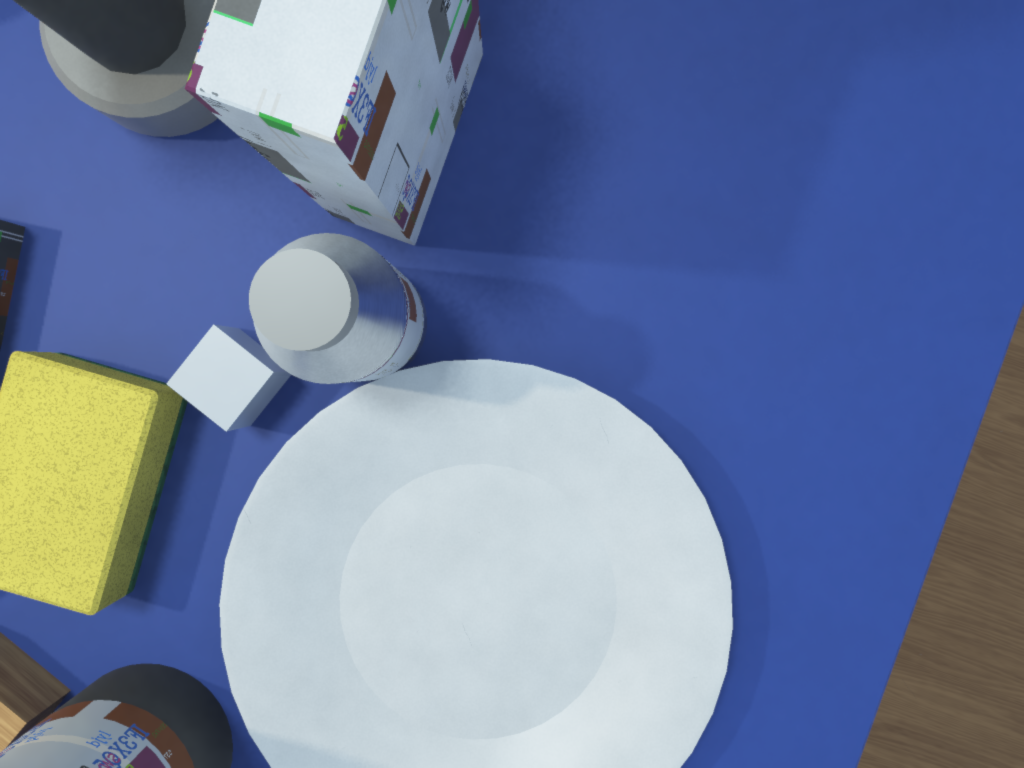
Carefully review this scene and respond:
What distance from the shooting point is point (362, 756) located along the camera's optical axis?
34.9cm

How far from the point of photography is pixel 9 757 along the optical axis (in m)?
0.275

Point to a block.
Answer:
(229, 378)

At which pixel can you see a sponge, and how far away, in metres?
[80,476], 0.323 metres

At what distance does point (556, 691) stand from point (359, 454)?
0.444ft

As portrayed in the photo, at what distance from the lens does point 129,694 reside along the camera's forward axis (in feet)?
1.075

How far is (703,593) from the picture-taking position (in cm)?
34.1

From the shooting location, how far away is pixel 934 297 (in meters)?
0.358

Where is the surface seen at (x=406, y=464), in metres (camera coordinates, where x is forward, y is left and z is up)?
(0.352, 0.046, -0.035)

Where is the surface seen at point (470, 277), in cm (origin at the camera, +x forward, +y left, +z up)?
(35.7, 1.8, 4.7)

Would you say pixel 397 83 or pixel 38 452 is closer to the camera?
pixel 397 83

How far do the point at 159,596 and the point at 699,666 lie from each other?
0.237 m

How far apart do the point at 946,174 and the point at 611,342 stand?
165 millimetres

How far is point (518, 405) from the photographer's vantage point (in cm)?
34.2

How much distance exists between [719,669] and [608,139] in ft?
0.757

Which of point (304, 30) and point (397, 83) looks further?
point (397, 83)

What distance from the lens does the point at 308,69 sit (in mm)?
192

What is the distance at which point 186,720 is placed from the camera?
33.2cm

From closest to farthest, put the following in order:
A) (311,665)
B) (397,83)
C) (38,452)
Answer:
(397,83) < (38,452) < (311,665)
